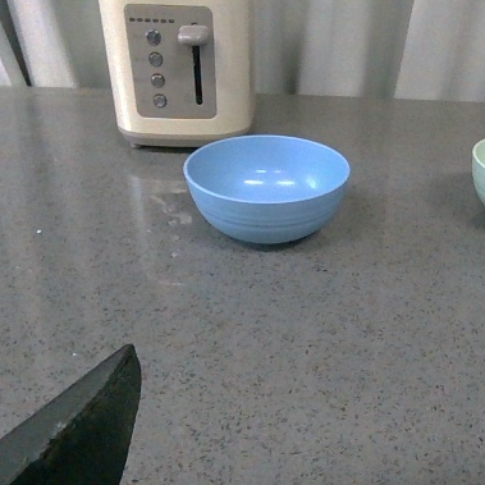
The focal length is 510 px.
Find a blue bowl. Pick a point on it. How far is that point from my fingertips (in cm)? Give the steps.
Where the fingertips would meet: at (345, 364), depth ≈ 10.2 cm
Blue bowl: at (268, 188), depth ≈ 47.6 cm
Forward = object depth - fingertip depth = 47.6 - 10.2 = 37.4 cm
Right of the fingertips ≈ -3.9 cm
Down from the fingertips ≈ -8.5 cm
Straight-line distance = √(forward² + right² + down²) = √(37.4² + (-3.9)² + (-8.5)²) = 38.6 cm
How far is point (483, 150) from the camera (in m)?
0.475
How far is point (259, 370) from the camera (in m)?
0.298
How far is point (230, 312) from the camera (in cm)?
34.4
